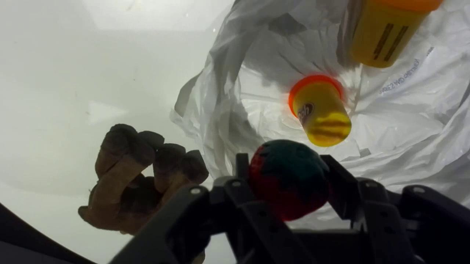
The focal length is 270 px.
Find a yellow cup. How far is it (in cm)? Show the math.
Pixel: (315, 94)
Edges: (310, 75), (328, 146)
Size in pixels = sqrt((328 - 310)^2 + (146 - 75)^2) = 73 px
Real size ≈ 6.9 cm
Depth = focal length * real size / size in pixels = 270 * 6.9 / 73 = 25.5 cm
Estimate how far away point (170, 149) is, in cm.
30.0
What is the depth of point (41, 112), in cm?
27.4
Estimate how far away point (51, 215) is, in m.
0.381
